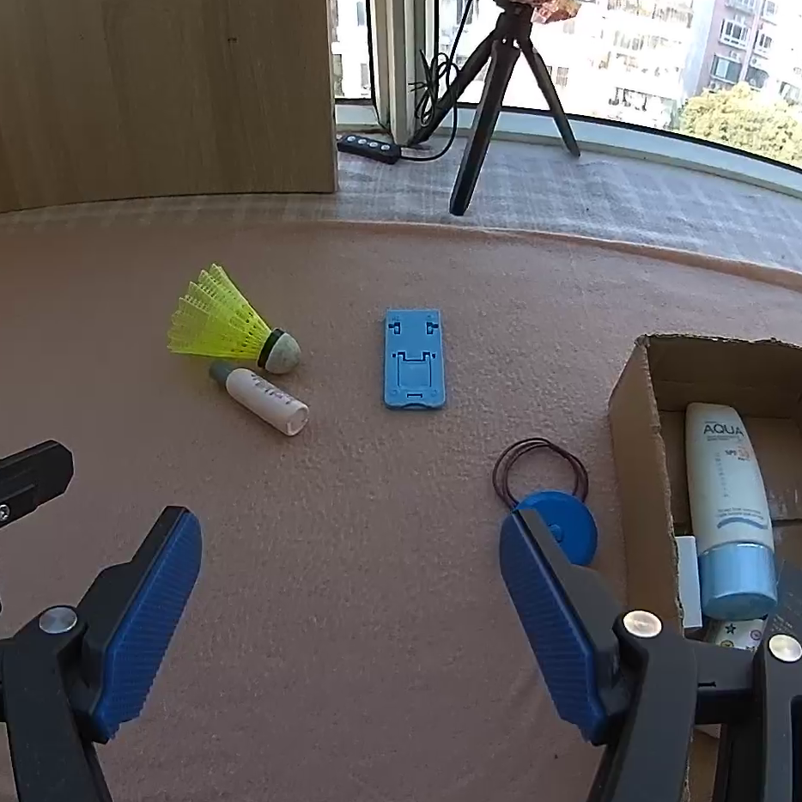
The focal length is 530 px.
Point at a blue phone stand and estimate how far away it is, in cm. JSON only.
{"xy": [415, 358], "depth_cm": 33.3}
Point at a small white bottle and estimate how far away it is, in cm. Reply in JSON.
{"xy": [264, 397], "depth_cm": 30.7}
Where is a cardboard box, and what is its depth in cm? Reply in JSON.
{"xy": [633, 409], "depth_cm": 25.7}
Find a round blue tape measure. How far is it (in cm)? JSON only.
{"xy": [565, 523], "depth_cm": 24.9}
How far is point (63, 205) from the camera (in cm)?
51.3
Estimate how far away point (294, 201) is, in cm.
46.8
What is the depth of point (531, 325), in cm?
35.1
